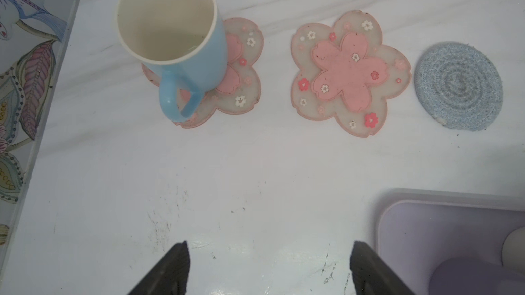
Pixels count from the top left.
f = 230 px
If the pink flower coaster at 353,73 were shoved to the left across the picture, would it head toward the middle or the edge?
The middle
With pixel x increasing to the right, is the image centre's x minus the pink flower coaster at 353,73's x-coordinate negative or positive?
Negative
